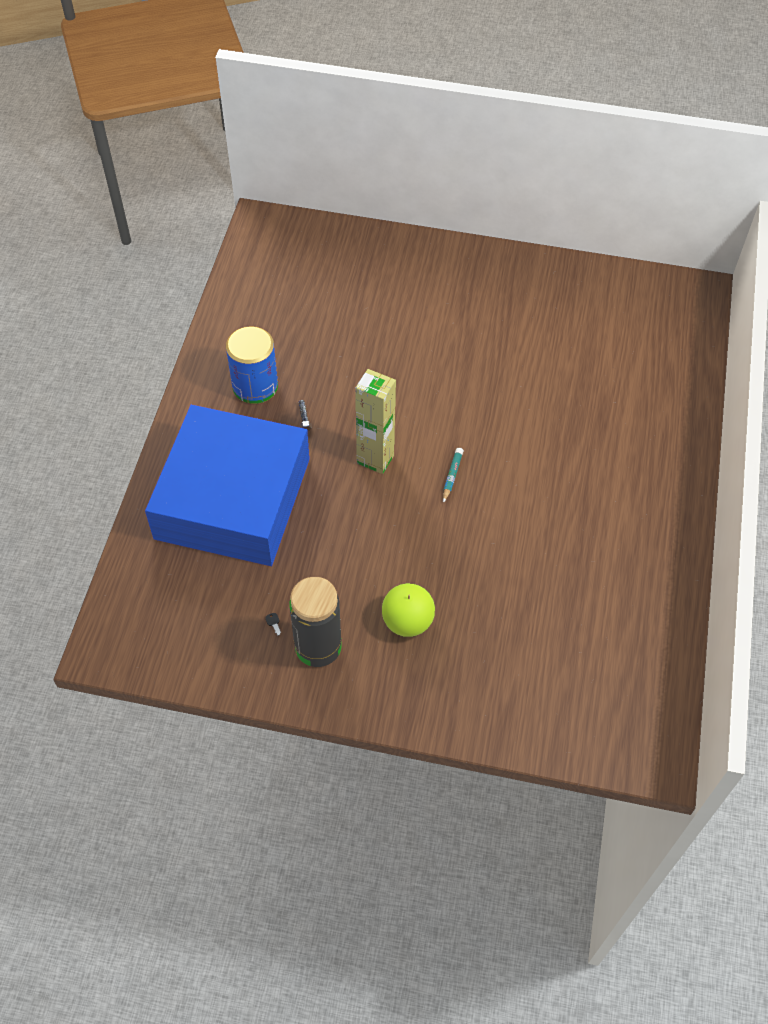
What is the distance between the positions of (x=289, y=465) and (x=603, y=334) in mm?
609

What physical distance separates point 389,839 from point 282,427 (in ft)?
3.50

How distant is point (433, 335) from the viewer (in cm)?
200.0

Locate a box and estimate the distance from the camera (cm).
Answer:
(229, 485), 174.0 cm

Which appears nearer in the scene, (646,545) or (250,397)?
(646,545)

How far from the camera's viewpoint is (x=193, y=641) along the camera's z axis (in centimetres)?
169.5

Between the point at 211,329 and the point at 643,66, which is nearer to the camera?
the point at 211,329

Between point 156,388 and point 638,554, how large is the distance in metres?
1.68

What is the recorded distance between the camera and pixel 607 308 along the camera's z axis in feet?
6.68

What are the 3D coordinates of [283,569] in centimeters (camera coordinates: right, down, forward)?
(-14.8, 8.5, 175.9)

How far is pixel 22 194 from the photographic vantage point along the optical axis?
11.385 feet

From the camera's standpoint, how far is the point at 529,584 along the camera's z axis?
1.75m

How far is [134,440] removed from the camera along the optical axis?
300.7 centimetres

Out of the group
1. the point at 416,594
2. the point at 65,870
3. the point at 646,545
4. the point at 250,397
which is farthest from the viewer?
the point at 65,870

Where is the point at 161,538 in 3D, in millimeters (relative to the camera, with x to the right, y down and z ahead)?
(-331, 39, 1774)

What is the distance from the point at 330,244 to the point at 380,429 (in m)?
0.51

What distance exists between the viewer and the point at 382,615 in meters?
1.69

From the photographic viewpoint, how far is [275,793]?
2523 mm
